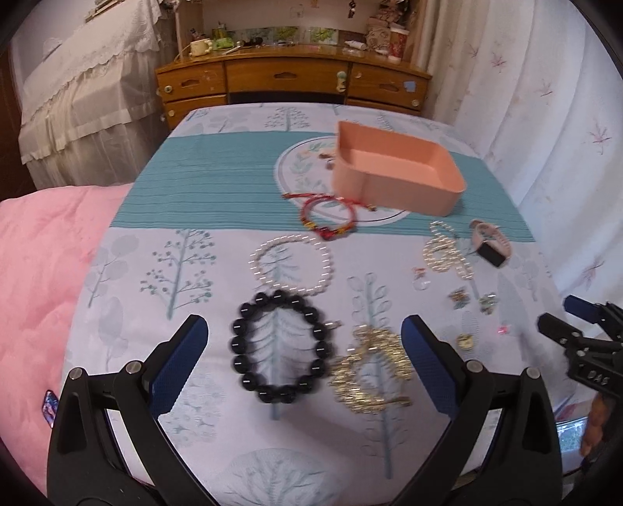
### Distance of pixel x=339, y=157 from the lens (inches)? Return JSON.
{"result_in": 10.1}

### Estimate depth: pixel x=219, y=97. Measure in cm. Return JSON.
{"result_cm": 84.1}

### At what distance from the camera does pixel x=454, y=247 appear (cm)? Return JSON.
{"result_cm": 25.1}

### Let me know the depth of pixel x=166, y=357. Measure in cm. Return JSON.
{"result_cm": 7.1}

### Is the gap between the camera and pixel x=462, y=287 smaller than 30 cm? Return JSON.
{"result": true}

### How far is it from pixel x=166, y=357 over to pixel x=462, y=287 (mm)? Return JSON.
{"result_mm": 267}

